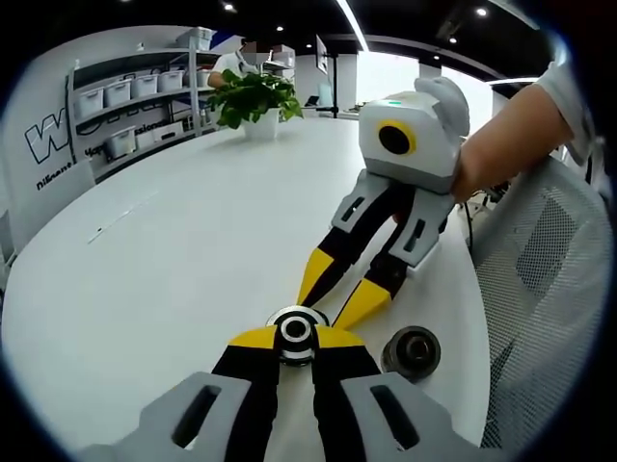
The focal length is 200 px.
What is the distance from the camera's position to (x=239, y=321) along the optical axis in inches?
5.70

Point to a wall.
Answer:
(48, 144)

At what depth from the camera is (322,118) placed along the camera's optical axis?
150.1 cm

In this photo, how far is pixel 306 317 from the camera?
13.1 cm

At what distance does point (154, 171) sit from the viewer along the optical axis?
500 mm

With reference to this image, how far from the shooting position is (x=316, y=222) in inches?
10.05

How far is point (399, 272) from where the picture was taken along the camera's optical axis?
4.88 inches

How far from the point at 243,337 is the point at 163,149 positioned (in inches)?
110.23

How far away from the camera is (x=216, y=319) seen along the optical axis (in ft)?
0.475

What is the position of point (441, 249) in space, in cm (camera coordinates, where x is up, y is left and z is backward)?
(-2.0, -17.0, -21.2)

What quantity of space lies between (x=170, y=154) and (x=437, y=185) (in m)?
0.928

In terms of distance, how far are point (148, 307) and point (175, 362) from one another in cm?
6.7

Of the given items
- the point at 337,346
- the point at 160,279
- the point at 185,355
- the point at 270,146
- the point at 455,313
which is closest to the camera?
the point at 337,346

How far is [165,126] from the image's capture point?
1.717m

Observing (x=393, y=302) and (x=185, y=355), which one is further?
(x=393, y=302)

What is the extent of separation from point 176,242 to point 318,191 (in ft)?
0.748

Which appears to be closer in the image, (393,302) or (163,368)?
(163,368)

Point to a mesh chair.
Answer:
[540,279]

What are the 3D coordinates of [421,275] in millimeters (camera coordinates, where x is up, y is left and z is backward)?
(-43, -121, -181)
